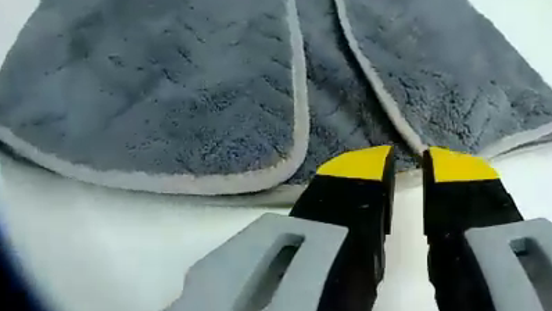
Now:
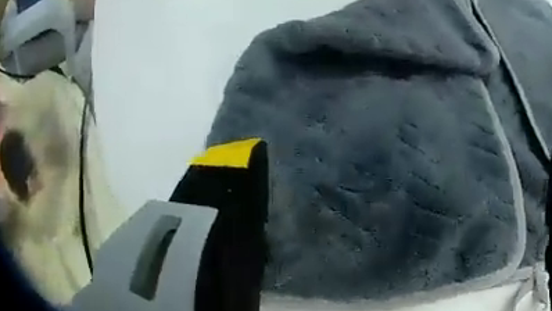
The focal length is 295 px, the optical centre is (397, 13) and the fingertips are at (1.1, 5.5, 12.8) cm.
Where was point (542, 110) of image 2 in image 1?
[366, 15]
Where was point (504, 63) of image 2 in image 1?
out of view
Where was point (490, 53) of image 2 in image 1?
out of view
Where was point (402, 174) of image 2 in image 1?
[162, 47]
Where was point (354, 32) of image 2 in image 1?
out of view
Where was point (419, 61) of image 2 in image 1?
out of view
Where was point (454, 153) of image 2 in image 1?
[227, 34]
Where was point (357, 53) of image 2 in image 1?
out of view
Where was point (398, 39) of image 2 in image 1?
out of view
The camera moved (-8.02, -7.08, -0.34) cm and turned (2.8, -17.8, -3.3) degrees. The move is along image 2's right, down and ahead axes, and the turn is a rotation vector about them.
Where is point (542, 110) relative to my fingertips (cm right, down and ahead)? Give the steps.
Same point in image 1: (366, 15)
Lens distortion: too large to triangulate
Estimated depth ≈ 21.5 cm
Right of the camera ≈ 12.2 cm
Down from the camera ≈ 8.1 cm
Offset = (right, down, depth) − fingertips = (12.2, 8.1, 21.5) − (1.1, 5.5, 12.8) = (11.1, 2.6, 8.7) cm
Between the fingers? no
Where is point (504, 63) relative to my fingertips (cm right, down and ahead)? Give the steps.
Same point in image 1: out of view, so can't triangulate
Estimated depth ≈ 25.7 cm
Right of the camera ≈ 9.9 cm
Down from the camera ≈ 4.6 cm
Offset = (right, down, depth) − fingertips = (9.9, 4.6, 25.7) − (1.1, 5.5, 12.8) = (8.8, -0.9, 12.9) cm
Between the fingers? no
